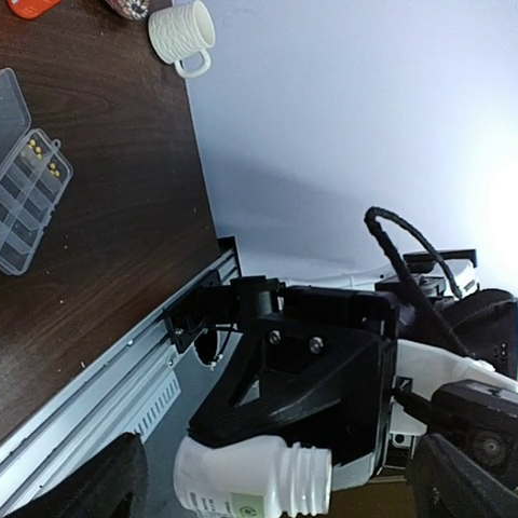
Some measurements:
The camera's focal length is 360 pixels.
Ignoring left-right and up-down, how far ahead of the fingers along the gripper's pointing direction is the pill box at x=0, y=191 (centimetres)? Leave out the unit. 17.2
How far left or right should I steer the arm to line up with the pill box at x=0, y=191 (centimetres)? left by 22.7
Compute the distance between the fingertips and the white bottle at x=257, y=477. Report lengths in centimetres. Leave out the unit. 0.9
For the pill box at x=0, y=191, give the up-or-down offset from the gripper's boresight in the wrist image. Report lengths in centimetres. up by 4.9
